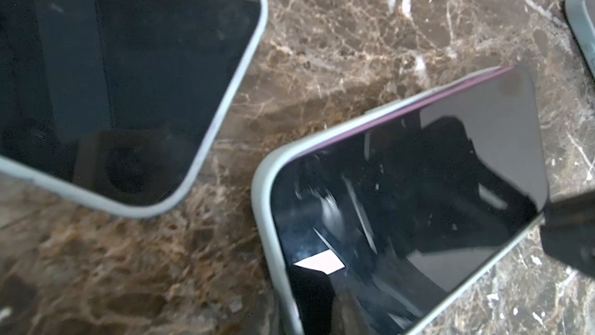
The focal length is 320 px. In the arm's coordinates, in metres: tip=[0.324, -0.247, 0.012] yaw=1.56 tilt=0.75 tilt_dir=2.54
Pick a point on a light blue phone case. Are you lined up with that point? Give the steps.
Light blue phone case: at (575, 2)
Where the gripper would land if lowered straight down: (300, 312)
Error right in the picture ≈ 0.206 m
Error up in the picture ≈ 0.143 m
Picture right, in the arm's axes = (cos(yaw), sin(yaw)) = (cos(1.56), sin(1.56)) = (0.011, 1.000)
Picture up, in the arm's axes = (-sin(yaw), cos(yaw)) = (-1.000, 0.011)
Move = error right × picture right + error up × picture up = 0.206 × (0.011, 1.000) + 0.143 × (-1.000, 0.011) = (-0.141, 0.208) m
Goal = tip + move = (0.324, -0.247) + (-0.141, 0.208) = (0.183, -0.039) m
Length of the move = √((-0.141)² + 0.208²) = 0.251 m
Lined up (within 0.02 m)? 0.251 ≥ 0.02, so no
